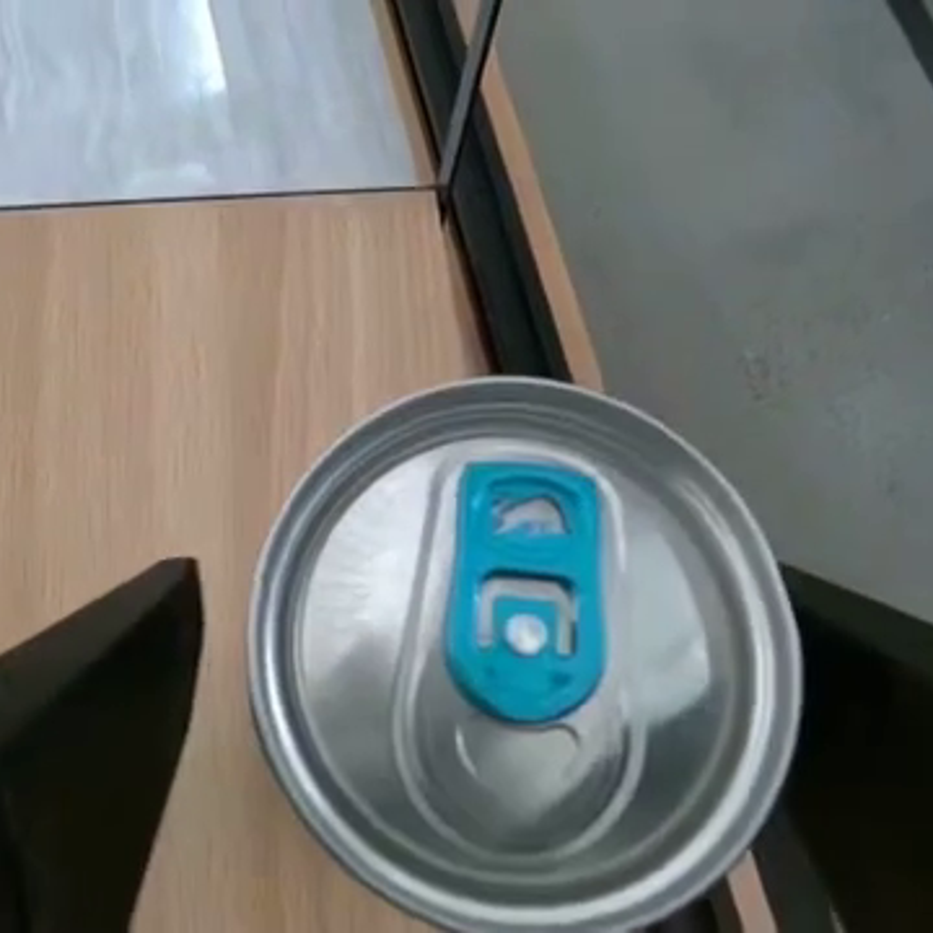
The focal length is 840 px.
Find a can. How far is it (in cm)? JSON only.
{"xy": [524, 638], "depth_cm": 7.6}
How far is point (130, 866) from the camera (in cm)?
8.2
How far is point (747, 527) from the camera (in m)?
0.079
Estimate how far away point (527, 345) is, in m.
0.269
